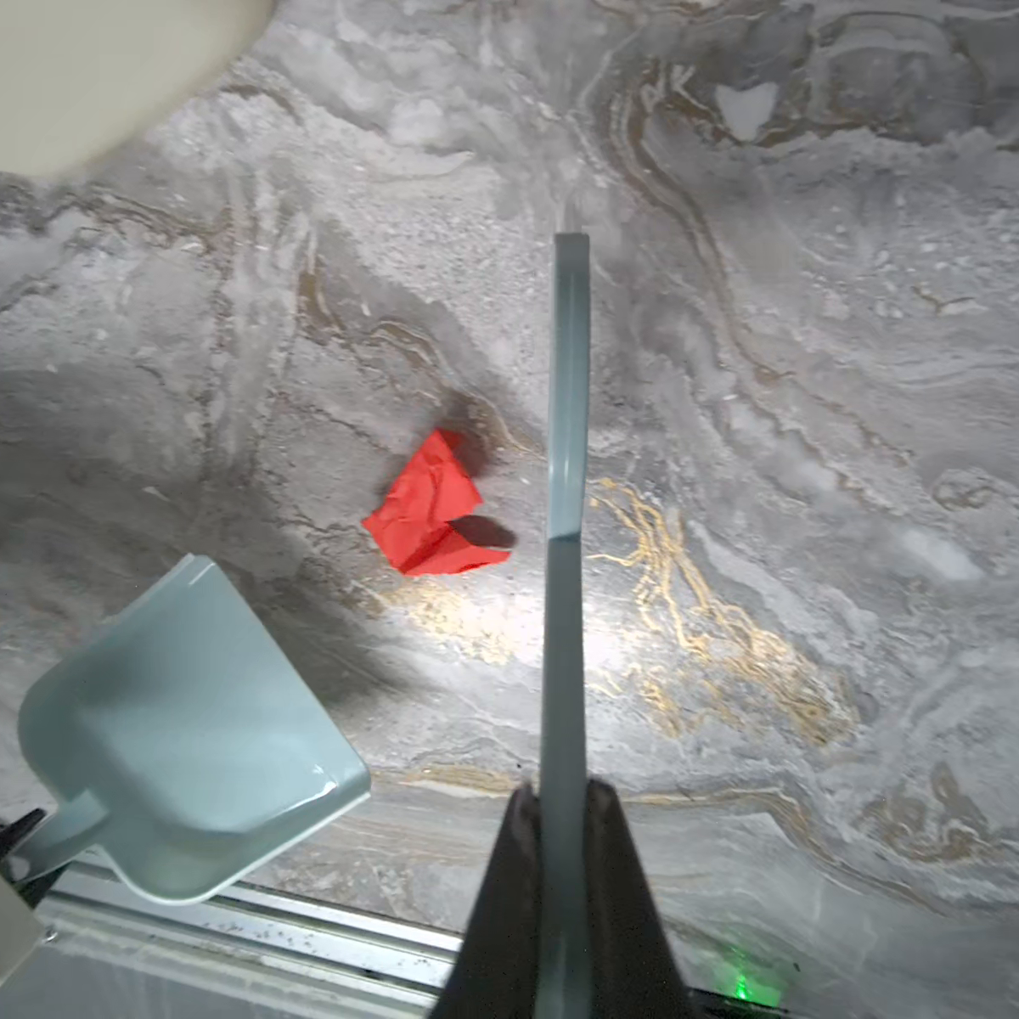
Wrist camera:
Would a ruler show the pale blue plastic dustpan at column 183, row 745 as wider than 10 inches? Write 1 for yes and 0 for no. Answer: 0
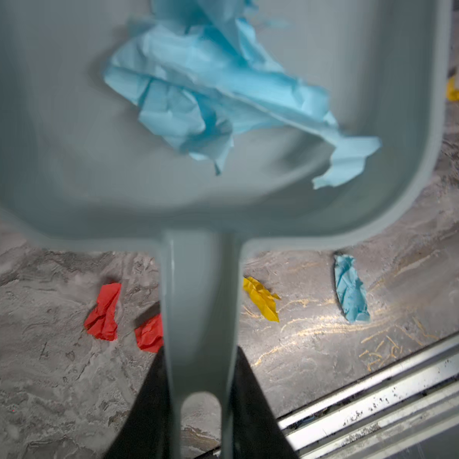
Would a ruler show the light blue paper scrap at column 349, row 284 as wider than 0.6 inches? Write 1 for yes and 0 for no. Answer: 1
